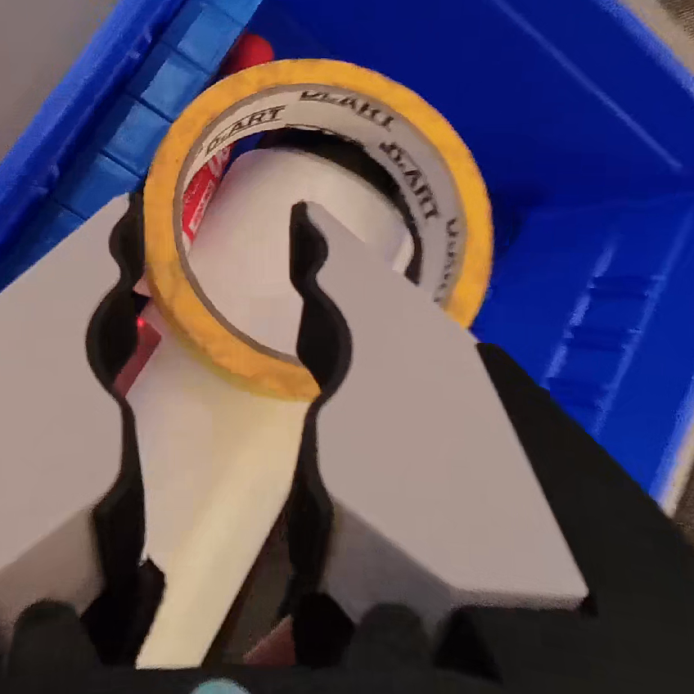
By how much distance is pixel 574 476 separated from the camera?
3.28 inches

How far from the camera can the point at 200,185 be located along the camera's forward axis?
200 millimetres

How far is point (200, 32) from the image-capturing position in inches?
7.42

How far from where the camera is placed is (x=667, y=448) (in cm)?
23.5

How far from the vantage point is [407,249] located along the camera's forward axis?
211 millimetres

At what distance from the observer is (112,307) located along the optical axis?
0.313 feet

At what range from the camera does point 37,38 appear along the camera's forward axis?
8.56 inches

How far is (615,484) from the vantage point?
8.3 cm

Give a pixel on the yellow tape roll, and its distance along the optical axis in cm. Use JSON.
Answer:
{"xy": [461, 196], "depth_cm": 17.4}

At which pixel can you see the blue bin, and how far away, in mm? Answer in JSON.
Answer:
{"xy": [495, 29], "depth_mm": 236}
